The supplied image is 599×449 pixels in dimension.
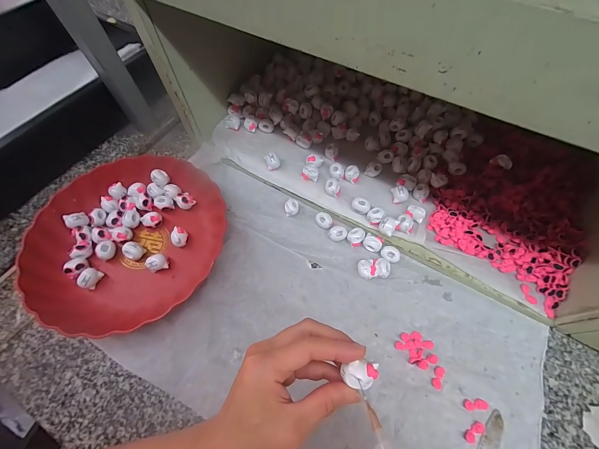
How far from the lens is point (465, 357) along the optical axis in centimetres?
31.6

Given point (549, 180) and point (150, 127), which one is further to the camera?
point (150, 127)

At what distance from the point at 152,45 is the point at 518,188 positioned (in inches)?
20.26

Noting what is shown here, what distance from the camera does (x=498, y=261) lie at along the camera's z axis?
34.7 centimetres

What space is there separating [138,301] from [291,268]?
0.199 m

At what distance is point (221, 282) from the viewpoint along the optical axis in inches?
14.06

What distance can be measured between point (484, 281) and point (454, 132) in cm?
23.4

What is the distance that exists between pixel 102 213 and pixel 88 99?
173 millimetres

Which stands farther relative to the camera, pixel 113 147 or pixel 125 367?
pixel 113 147

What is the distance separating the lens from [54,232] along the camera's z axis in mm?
356

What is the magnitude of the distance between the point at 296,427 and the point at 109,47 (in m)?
0.489

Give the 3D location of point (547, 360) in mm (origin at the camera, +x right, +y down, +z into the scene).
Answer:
(294, 162, 317)

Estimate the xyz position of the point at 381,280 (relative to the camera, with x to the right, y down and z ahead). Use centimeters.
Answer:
(10.8, 7.4, 35.3)

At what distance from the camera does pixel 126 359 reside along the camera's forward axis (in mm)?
305

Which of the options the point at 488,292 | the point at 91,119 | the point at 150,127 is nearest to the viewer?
the point at 488,292

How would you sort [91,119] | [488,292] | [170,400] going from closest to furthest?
[170,400]
[488,292]
[91,119]

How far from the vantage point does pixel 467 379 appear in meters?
0.306

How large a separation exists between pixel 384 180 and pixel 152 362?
0.392m

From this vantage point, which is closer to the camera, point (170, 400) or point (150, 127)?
point (170, 400)

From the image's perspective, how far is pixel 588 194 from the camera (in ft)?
1.221

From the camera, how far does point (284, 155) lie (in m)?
0.432

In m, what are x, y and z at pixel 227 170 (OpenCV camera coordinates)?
(-0.118, -0.089, 0.435)

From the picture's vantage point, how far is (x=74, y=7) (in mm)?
307
